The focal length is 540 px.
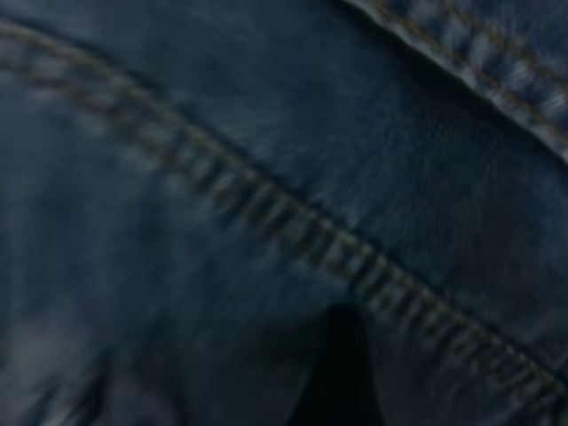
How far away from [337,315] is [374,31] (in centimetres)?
5.8

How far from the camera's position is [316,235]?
112 mm

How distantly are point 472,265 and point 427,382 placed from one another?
0.027 m

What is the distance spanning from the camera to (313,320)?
116 millimetres

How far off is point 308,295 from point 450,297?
2.9 centimetres

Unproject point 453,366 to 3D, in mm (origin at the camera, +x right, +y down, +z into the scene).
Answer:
(34, 31, 115)

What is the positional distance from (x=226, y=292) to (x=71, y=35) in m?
0.060

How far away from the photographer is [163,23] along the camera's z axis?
105 mm

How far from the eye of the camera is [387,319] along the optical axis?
0.115 m

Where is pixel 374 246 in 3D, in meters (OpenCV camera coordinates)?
(0.017, 0.006, 0.112)

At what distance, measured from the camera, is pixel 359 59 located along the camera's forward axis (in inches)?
4.14

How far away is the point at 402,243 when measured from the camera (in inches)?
4.41

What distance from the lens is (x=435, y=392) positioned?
117 millimetres

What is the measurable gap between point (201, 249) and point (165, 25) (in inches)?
1.77

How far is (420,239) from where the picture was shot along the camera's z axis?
112 millimetres

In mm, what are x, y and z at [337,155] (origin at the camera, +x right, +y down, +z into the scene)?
(9, -13, 108)

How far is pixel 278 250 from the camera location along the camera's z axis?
11.3 cm

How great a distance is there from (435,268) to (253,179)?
0.042m
